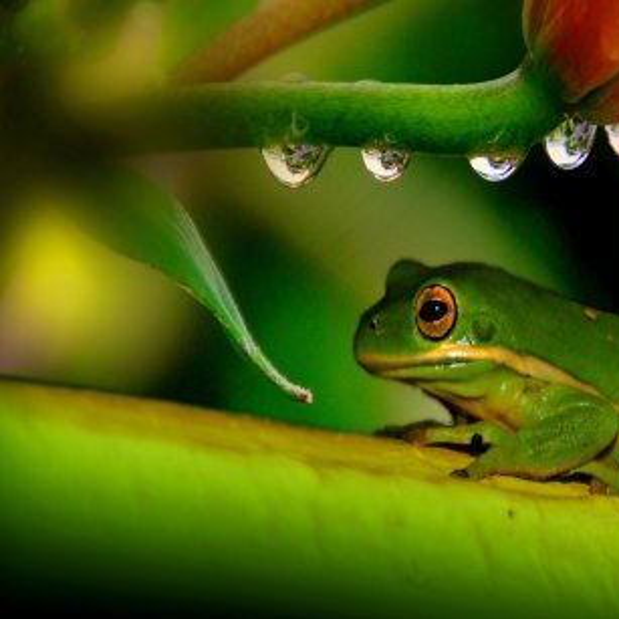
How wide must the gripper open to fit around the green plant stem seen at (333, 115)? Give it in centimetres. 0.6 cm
